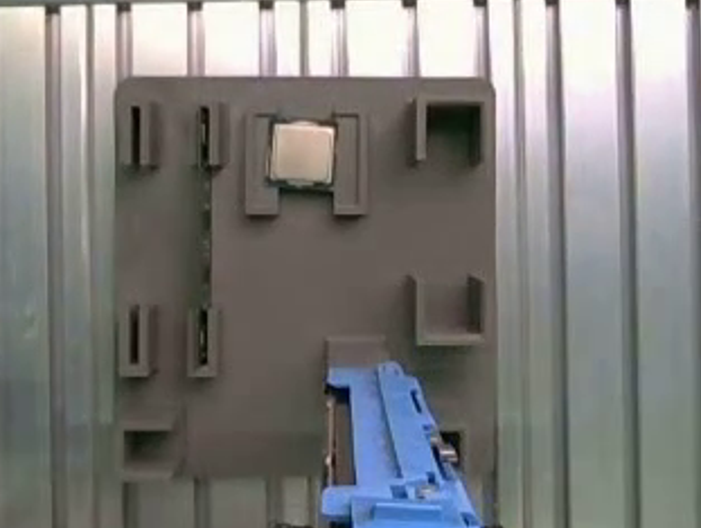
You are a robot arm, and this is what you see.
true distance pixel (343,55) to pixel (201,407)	8 inches
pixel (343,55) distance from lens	19 inches
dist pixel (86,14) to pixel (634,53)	12 inches
